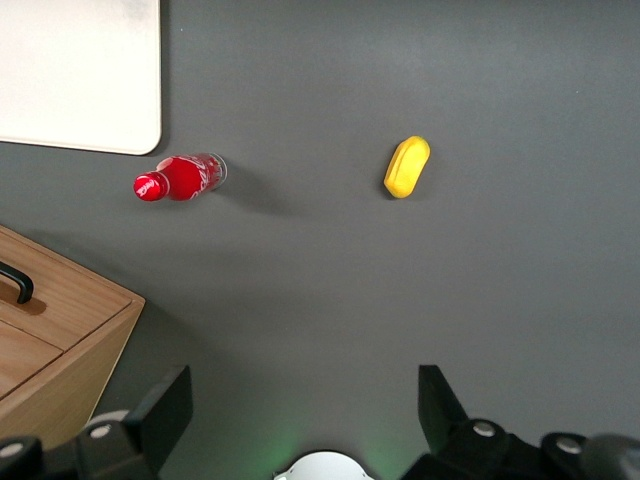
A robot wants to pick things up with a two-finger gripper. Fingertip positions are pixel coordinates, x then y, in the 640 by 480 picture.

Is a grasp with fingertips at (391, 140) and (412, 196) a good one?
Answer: Yes

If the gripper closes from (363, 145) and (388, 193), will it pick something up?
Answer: No

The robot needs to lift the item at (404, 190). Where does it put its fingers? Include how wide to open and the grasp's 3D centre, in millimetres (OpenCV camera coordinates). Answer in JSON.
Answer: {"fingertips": [[384, 157], [422, 175]], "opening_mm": 57, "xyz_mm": [106, -99, 516]}

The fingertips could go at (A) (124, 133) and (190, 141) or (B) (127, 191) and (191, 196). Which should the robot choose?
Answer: B

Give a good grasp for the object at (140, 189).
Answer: [[157, 159], [173, 205]]

